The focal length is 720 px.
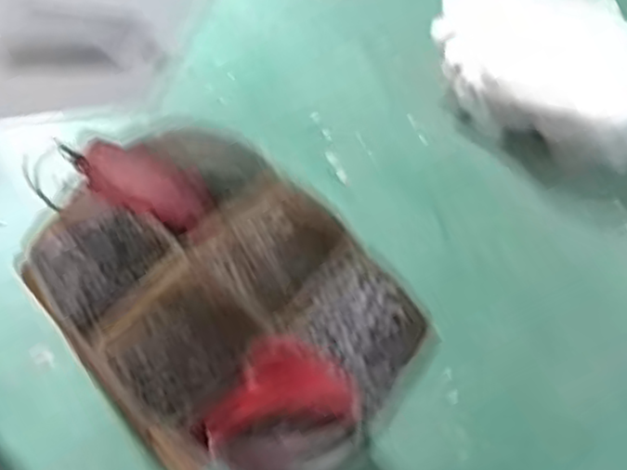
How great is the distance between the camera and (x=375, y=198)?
1341 millimetres

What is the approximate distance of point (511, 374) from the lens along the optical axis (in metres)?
1.224

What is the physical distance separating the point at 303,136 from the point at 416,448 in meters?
0.591

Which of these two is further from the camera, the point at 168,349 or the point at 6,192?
the point at 6,192

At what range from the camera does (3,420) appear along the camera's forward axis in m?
1.161

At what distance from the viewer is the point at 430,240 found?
1.315 meters

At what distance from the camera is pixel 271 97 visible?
137.3cm

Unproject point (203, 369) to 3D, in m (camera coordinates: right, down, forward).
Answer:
(-0.116, 0.142, 0.758)

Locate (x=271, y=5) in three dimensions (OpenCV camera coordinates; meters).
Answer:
(-0.082, -0.448, 1.383)

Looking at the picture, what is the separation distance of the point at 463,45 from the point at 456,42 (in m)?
0.013

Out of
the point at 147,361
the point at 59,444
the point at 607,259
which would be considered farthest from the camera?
the point at 607,259

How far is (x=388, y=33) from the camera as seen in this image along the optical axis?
142.9 cm

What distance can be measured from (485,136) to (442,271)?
285mm

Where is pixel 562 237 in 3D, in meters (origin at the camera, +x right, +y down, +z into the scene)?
(0.434, 0.003, 1.307)

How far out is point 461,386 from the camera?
3.933 feet

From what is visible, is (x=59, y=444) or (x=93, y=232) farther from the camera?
(x=59, y=444)

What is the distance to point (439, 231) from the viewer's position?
1.318m

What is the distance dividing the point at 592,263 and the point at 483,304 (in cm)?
19.8

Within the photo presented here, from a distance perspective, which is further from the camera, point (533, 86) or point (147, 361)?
point (533, 86)

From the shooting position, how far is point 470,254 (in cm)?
130.4

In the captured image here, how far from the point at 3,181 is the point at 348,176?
2.063 feet

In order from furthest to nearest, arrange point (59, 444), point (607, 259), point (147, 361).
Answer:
1. point (607, 259)
2. point (59, 444)
3. point (147, 361)

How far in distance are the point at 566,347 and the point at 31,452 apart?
2.921 ft
